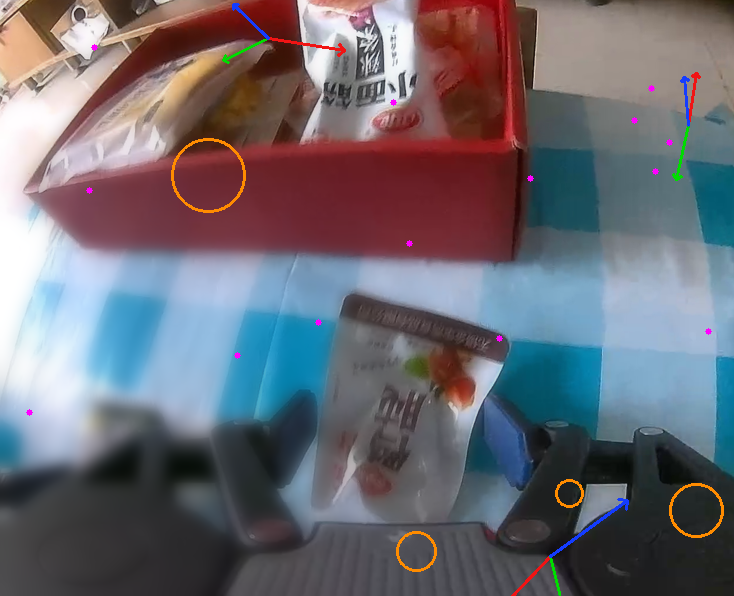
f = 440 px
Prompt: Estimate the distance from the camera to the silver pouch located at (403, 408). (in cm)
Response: 13.3 cm

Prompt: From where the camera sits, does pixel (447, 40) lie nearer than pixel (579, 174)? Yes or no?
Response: No

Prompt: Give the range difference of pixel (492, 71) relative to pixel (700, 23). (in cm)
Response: -31.5 cm

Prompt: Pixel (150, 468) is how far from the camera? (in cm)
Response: 7.0 cm

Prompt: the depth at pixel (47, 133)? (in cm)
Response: 100.1 cm

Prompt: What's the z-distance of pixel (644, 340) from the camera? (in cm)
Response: 15.7 cm

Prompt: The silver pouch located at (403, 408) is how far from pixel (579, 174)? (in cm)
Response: 15.1 cm

